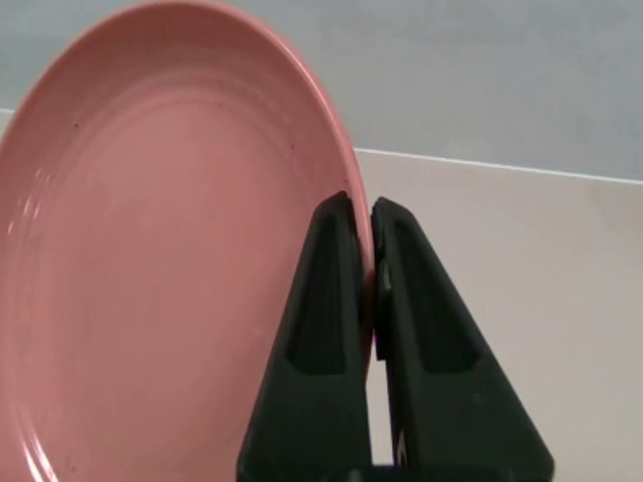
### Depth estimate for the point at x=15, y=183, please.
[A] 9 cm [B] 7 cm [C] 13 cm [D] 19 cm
[D] 19 cm

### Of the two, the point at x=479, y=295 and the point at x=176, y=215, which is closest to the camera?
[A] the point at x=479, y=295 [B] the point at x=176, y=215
[B] the point at x=176, y=215

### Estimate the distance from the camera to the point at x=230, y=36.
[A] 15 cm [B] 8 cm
[A] 15 cm

